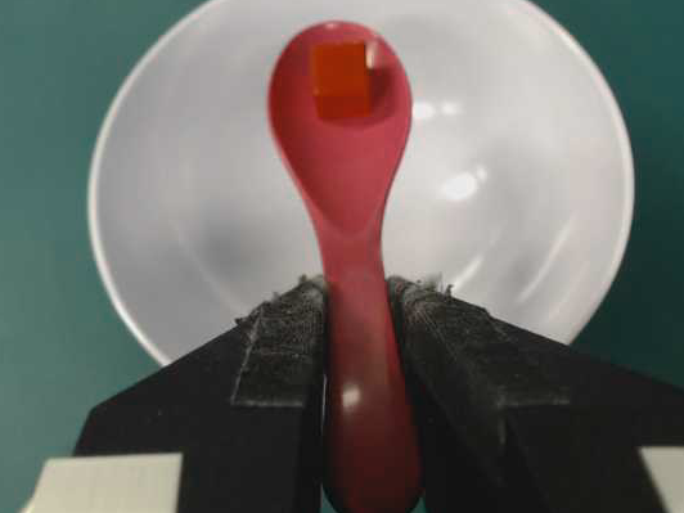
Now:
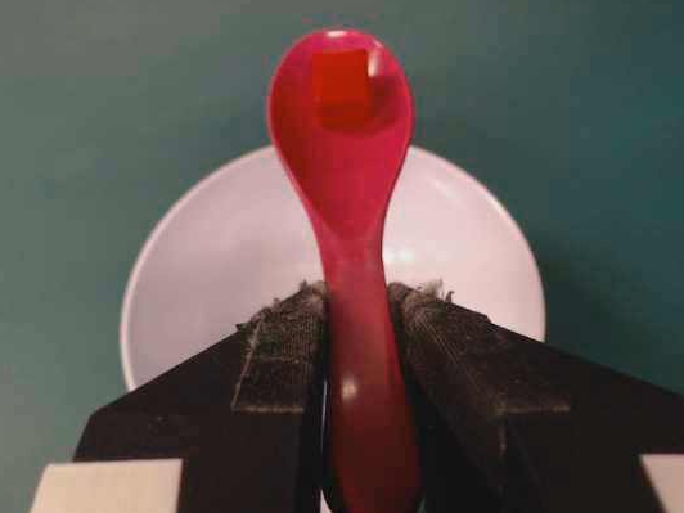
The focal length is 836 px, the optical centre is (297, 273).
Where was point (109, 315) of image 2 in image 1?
[80, 190]
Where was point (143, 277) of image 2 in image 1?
[117, 129]
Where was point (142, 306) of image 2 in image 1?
[115, 166]
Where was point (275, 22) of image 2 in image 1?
out of view
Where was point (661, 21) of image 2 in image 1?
out of view
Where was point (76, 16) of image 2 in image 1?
out of view
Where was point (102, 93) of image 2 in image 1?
out of view
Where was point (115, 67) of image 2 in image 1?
out of view
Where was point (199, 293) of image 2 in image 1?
[189, 158]
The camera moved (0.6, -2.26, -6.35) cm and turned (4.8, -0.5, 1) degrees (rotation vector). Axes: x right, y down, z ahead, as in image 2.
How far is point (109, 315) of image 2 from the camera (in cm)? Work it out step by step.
Match in image 1: (80, 190)
Lens distortion: small
Without the rotation = (80, 190) rotated by (-4.8, 0.5, -1) degrees = (88, 264)
Disparity in y = 264 − 315 = -51 px
Pixels from centre = 264 − 273 = -9 px
Depth = (focal length × move down − pixels from centre × move ahead) / disparity = (836 × (-2.26) − (-9) × (-6.35)) / (-51) = (-1889.36 − 57.15) / (-51) = -1946.51 / (-51) = 38.2 cm
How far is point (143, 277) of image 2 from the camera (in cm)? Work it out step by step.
Match in image 1: (117, 129)
Lens distortion: small
Without the rotation = (117, 129) rotated by (-4.8, 0.5, -1) degrees = (125, 203)
Disparity in y = 203 − 277 = -74 px
Pixels from centre = 203 − 273 = -70 px
Depth = (focal length × move down − pixels from centre × move ahead) / disparity = (836 × (-2.26) − (-70) × (-6.35)) / (-74) = (-1889.36 − 444.5) / (-74) = -2333.86 / (-74) = 31.5 cm
